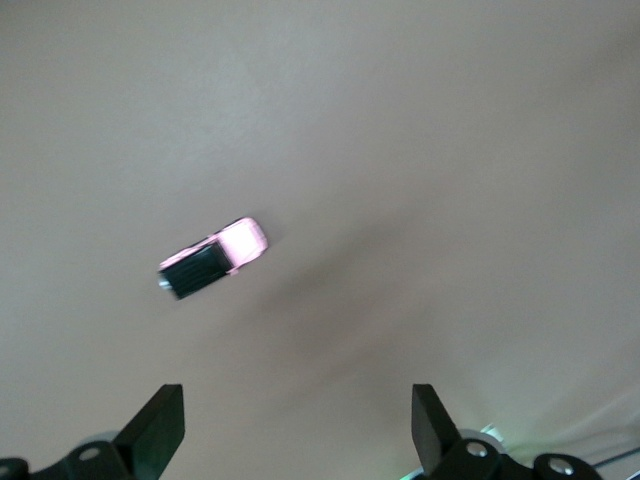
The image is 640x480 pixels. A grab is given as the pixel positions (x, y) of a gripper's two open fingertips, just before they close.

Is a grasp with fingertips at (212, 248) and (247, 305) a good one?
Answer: No

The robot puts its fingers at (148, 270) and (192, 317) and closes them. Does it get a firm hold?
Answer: No

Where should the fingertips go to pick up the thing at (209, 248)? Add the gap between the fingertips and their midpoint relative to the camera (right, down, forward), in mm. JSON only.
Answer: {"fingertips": [[196, 235], [227, 281]], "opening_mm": 71, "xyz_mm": [-140, 18, 490]}

